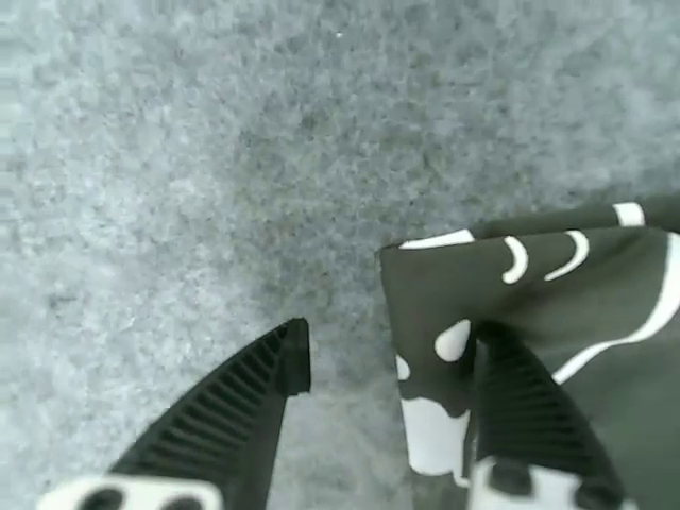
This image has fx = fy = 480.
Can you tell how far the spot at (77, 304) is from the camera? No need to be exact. 123 mm
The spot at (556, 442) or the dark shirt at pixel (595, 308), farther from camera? The dark shirt at pixel (595, 308)
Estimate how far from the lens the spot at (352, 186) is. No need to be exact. 116 mm
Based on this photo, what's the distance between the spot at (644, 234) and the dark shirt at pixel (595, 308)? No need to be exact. 19 mm
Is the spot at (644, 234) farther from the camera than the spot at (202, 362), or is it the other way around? The spot at (202, 362)
